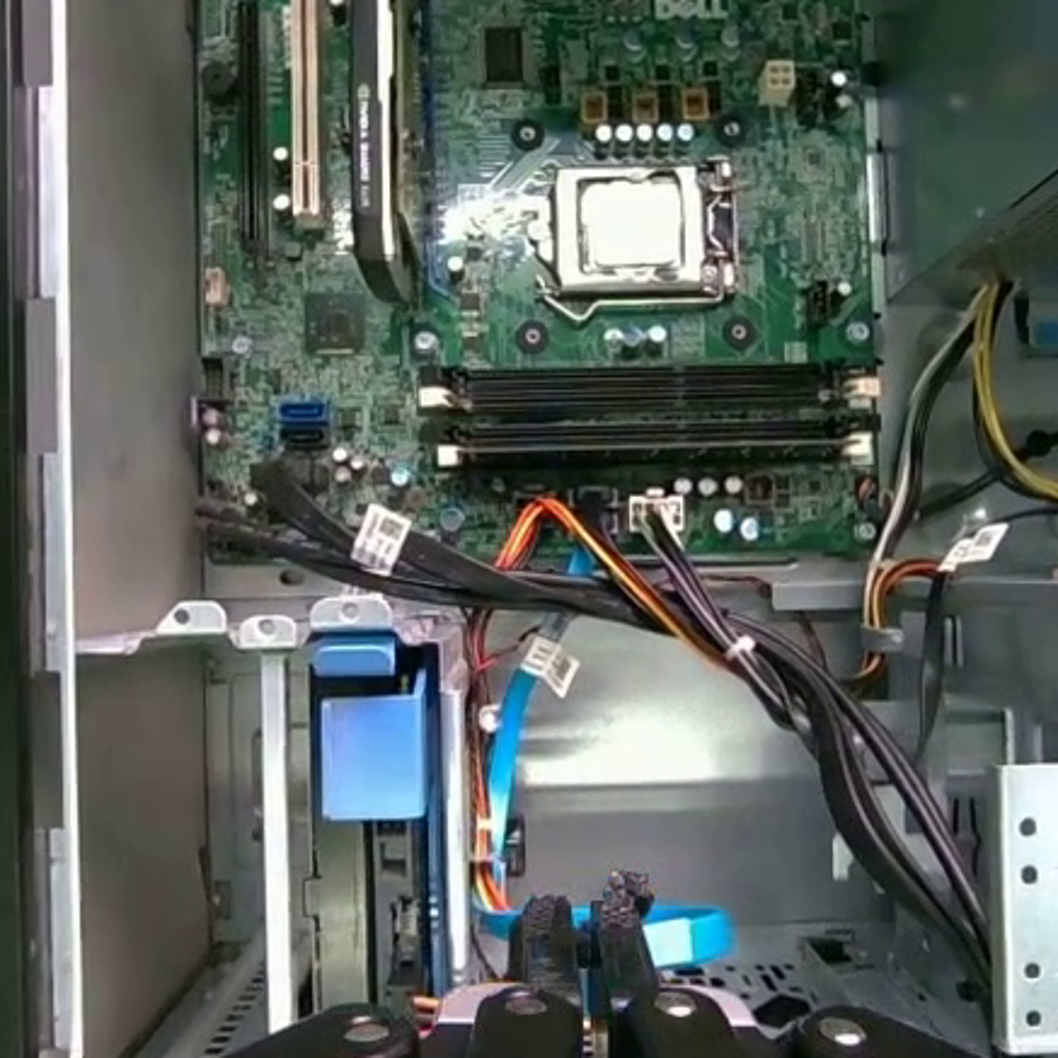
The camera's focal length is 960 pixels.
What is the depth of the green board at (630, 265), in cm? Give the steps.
True span: about 24.2 cm
Edges: (204, 265), (867, 265)
Span in the image = 867 - 204 = 663 px
Depth = focal length * true span / span in the image = 960 * 24.2 / 663 = 35.0 cm
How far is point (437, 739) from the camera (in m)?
0.22
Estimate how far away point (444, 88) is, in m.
0.35
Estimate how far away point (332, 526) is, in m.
0.28
